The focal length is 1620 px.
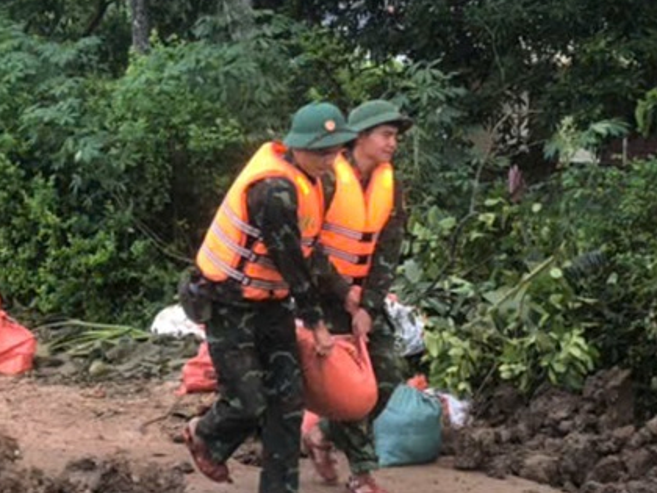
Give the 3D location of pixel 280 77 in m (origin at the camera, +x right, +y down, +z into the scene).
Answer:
(-0.35, -1.22, 11.70)

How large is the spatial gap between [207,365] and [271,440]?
144 centimetres

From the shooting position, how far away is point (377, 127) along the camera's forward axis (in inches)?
264

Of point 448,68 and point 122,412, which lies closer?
point 122,412

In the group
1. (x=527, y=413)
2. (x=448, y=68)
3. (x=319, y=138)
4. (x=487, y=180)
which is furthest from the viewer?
(x=448, y=68)

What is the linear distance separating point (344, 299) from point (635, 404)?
2227 mm

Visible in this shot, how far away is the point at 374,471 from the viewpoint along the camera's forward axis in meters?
7.69

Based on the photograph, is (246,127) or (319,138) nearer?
(319,138)

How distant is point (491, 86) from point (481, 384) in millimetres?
4934

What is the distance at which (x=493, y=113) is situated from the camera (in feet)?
43.2

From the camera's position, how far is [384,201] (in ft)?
22.9

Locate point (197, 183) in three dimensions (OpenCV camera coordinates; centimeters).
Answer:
(-93, -45, 1151)

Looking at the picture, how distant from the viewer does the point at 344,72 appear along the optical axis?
39.1 feet

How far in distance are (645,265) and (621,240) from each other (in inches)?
13.8

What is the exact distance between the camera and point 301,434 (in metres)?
7.02

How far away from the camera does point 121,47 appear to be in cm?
1631

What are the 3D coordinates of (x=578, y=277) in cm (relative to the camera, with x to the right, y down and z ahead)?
(133, 17, 875)

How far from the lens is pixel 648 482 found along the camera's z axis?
23.8ft

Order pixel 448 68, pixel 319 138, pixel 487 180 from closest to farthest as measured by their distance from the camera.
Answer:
pixel 319 138
pixel 487 180
pixel 448 68

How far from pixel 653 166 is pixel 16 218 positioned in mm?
4981

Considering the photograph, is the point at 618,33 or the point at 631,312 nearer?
the point at 631,312

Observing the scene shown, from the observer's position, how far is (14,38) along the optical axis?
12810mm

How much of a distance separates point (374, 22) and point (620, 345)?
6.21 metres
